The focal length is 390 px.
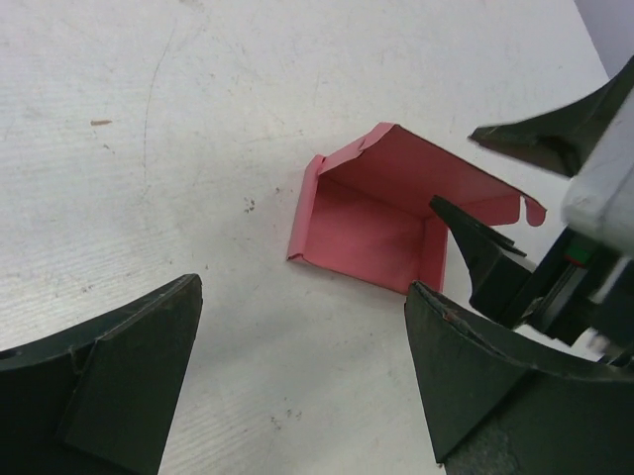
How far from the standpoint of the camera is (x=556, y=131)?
0.596ft

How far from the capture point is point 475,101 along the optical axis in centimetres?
43.5

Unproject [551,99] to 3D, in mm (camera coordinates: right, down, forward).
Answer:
(311, -188, 507)

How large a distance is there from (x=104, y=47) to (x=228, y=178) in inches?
4.83

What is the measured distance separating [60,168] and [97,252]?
0.188ft

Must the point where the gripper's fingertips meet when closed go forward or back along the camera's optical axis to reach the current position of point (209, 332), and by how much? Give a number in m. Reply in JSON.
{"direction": "forward", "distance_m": 0.105}

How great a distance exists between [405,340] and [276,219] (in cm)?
14.5

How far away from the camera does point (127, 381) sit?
9.2 cm

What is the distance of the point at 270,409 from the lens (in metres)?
0.260

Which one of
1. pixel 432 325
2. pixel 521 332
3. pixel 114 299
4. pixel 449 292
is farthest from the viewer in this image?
pixel 521 332

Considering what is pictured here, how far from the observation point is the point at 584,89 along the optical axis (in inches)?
21.84

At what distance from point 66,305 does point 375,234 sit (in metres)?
0.227

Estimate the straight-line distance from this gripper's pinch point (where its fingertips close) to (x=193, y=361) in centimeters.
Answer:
13.4

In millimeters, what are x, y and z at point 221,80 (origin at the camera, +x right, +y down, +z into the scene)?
(-72, -125, 300)

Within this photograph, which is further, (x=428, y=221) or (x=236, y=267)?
(x=428, y=221)

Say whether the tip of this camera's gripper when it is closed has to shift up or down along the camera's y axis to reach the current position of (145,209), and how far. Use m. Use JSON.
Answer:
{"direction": "up", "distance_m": 0.039}

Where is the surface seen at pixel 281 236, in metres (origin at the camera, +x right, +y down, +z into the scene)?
(-0.025, -0.004, 0.293)

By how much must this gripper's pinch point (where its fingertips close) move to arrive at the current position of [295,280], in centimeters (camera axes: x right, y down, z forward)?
(-0.9, 1.1, 14.0)

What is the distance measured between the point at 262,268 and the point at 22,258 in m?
0.143

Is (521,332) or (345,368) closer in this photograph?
(345,368)

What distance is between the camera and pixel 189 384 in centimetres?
24.2

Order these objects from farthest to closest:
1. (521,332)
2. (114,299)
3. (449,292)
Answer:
(521,332) → (449,292) → (114,299)

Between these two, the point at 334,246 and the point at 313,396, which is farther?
the point at 334,246

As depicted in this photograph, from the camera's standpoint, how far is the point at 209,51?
0.989ft

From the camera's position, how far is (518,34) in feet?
1.668

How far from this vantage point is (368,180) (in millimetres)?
305

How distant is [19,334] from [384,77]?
0.356 meters
